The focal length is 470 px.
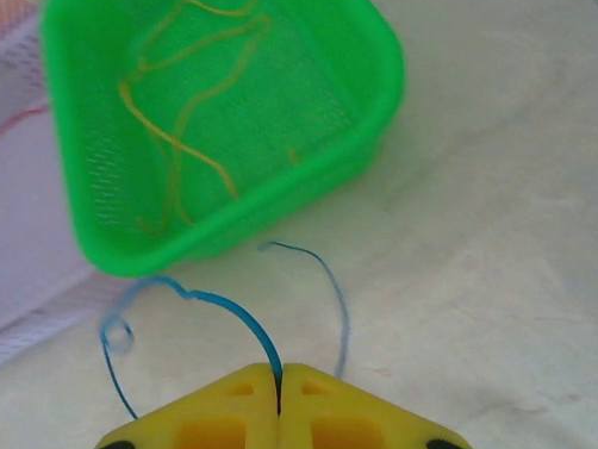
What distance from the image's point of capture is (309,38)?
0.44 metres

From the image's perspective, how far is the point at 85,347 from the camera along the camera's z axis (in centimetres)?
42.0

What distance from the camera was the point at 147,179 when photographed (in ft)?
1.42

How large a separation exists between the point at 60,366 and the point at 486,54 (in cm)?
46.1

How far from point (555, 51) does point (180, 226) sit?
0.33 m

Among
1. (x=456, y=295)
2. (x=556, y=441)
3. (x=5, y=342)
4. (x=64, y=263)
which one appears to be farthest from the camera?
(x=64, y=263)

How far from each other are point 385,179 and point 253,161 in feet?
0.39

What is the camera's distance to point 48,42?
0.44m

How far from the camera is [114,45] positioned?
51.1 cm

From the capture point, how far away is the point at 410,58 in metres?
0.40

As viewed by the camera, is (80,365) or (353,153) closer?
(353,153)

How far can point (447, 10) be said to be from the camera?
406mm

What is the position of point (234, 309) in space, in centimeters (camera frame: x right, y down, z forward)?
(-5.2, 6.7, 37.3)

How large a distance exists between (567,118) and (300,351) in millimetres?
255

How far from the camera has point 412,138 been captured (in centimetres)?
37.6

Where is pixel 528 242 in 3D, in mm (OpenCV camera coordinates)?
(153, 12, 322)

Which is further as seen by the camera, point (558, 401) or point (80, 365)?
point (80, 365)

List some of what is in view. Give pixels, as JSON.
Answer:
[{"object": "thin blue wire", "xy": [247, 317]}]
